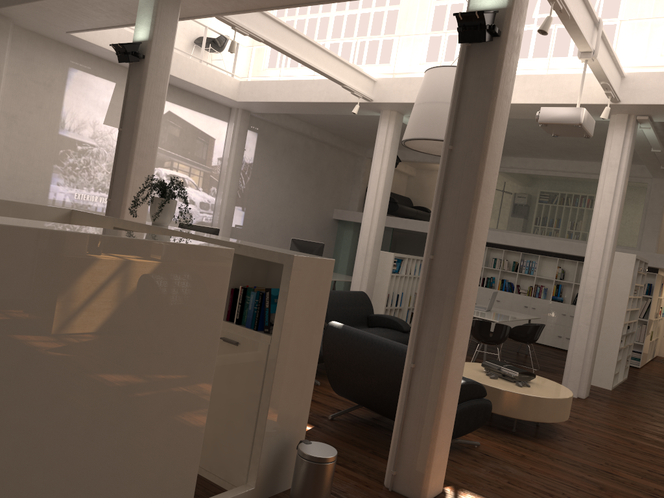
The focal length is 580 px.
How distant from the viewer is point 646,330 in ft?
48.2

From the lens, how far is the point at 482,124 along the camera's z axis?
4.78 meters

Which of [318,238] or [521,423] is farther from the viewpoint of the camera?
[318,238]

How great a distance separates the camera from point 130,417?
10.9ft

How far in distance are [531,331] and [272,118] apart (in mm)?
9197

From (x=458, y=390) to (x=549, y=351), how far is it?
11.2 metres

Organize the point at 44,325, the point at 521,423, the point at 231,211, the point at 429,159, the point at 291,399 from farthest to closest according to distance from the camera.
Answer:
the point at 429,159, the point at 231,211, the point at 521,423, the point at 291,399, the point at 44,325

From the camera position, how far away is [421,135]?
814 cm

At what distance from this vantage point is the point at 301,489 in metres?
4.31

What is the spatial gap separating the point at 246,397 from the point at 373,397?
2.04 meters

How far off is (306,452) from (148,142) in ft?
16.4

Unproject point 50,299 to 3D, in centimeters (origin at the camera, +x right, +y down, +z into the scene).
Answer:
(-138, 25, 282)

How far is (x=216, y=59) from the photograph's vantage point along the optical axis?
47.1 ft

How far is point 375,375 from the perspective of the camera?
596 centimetres

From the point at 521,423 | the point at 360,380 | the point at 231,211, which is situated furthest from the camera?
the point at 231,211

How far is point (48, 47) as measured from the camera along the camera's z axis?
37.5ft

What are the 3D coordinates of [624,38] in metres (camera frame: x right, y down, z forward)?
(5.30, -3.81, 10.41)

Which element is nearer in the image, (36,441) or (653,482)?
(36,441)

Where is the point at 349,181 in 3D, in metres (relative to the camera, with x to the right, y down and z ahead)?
(0.64, -2.41, 20.62)

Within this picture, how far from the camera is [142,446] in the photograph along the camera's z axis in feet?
11.2

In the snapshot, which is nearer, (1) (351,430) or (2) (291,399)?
(2) (291,399)

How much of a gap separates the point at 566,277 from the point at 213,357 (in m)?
14.5

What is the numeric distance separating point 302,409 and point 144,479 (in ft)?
4.98
